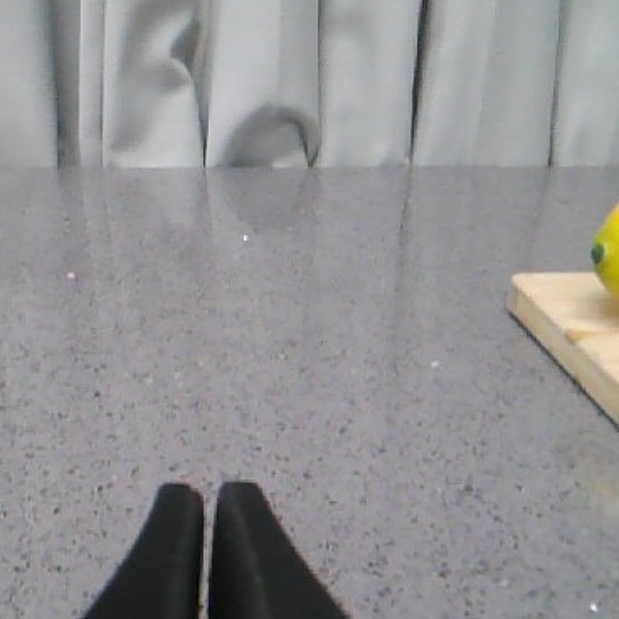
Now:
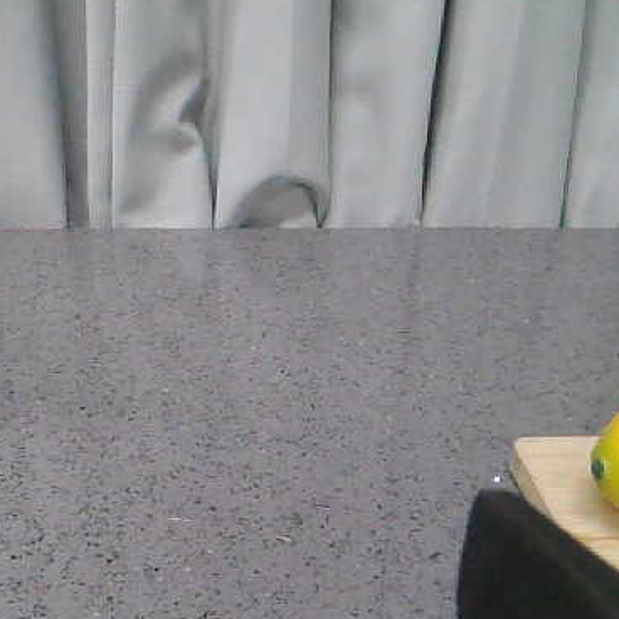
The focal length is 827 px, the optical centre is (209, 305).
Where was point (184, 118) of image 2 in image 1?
[174, 54]
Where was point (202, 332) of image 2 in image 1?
[193, 228]
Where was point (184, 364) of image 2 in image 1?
[174, 247]
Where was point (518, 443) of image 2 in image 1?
[517, 277]
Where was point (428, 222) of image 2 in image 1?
[417, 161]
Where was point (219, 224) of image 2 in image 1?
[210, 163]
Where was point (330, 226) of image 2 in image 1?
[320, 165]
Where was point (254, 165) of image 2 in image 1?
[245, 96]
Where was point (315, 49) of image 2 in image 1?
out of view
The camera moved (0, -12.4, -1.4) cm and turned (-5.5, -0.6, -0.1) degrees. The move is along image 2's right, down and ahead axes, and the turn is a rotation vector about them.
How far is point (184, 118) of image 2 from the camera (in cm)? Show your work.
In image 1: (174, 54)
Lens distortion: small
Corrected for the turn = (174, 54) rotated by (5.5, 0.6, 0.1) degrees = (182, -36)
Parallax in y = -36 − 118 = -154 px
Pixels from centre = -36 − 305 = -341 px
Depth = (focal length × move down − pixels from centre × move ahead) ÷ parallax = (827 × (-12.4) − (-341) × (-1.4)) ÷ (-154) = (-10254.8 − 477.4) ÷ (-154) = -10732.2 ÷ (-154) = 69.7 cm
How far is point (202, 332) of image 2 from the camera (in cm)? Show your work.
In image 1: (193, 228)
Lens distortion: small
Corrected for the turn = (193, 228) rotated by (5.5, 0.6, 0.1) degrees = (202, 147)
Parallax in y = 147 − 332 = -185 px
Pixels from centre = 147 − 305 = -158 px
Depth = (focal length × move down − pixels from centre × move ahead) ÷ parallax = (827 × (-12.4) − (-158) × (-1.4)) ÷ (-185) = (-10254.8 − 221.2) ÷ (-185) = -10476 ÷ (-185) = 56.6 cm
